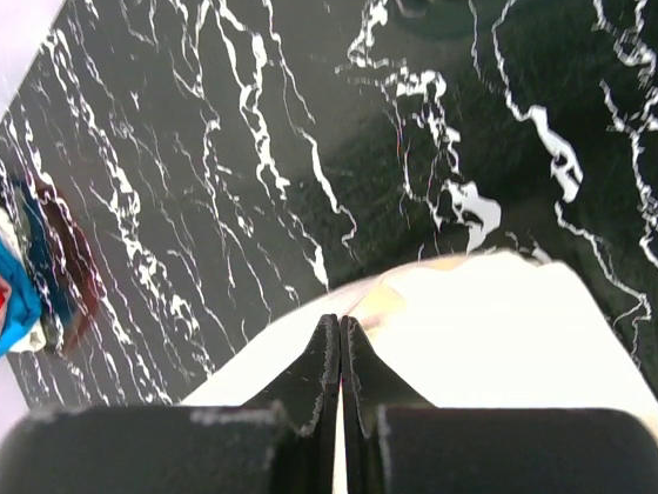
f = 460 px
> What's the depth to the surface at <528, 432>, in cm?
~3.1cm
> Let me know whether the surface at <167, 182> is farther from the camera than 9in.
yes
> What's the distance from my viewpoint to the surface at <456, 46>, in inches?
~10.0in
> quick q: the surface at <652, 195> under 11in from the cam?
yes
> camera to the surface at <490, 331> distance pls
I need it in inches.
~10.6in
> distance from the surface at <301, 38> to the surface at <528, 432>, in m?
~0.322m
